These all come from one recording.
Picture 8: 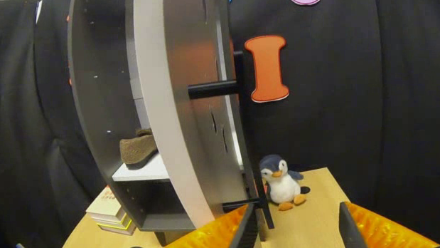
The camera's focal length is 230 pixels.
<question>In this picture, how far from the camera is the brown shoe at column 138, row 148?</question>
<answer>23.6 in</answer>
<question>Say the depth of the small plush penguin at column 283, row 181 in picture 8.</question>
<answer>30.5 in</answer>
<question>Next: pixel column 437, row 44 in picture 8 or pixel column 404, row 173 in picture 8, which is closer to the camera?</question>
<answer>pixel column 437, row 44 in picture 8</answer>
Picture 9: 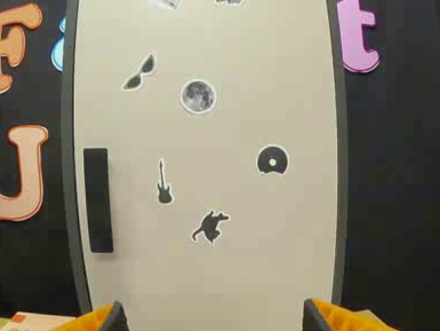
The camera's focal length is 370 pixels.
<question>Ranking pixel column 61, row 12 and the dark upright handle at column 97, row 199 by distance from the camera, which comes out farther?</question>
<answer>pixel column 61, row 12</answer>
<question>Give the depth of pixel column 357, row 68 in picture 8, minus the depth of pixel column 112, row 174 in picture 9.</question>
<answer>15.8 in</answer>
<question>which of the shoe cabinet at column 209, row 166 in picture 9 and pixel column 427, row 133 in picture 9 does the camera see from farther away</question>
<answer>pixel column 427, row 133 in picture 9</answer>
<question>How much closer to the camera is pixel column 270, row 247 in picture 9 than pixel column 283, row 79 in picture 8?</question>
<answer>17.6 in</answer>
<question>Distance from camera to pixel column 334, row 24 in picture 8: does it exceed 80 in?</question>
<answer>no</answer>
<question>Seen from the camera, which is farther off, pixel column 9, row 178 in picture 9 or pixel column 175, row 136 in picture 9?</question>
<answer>pixel column 9, row 178 in picture 9</answer>
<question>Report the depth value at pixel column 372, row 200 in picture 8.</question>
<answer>42.3 in</answer>
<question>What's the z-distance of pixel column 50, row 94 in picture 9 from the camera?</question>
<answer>39.6 in</answer>
